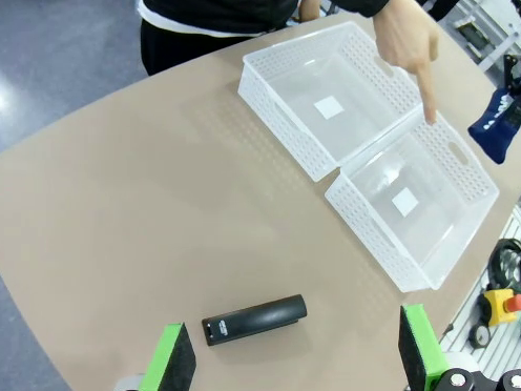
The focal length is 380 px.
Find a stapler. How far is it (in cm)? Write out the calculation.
Pixel: (253, 320)
Opposite edges: (205, 333), (306, 306)
Span in pixels = sqrt((306 - 205)^2 + (333 - 306)^2) = 105 px
Physical span: about 11.9 cm
Distance = focal length * physical span / span in pixels = 380 * 11.9 / 105 = 43.1 cm
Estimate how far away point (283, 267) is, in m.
0.498
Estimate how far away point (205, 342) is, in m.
0.430
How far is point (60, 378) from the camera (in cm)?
108.3
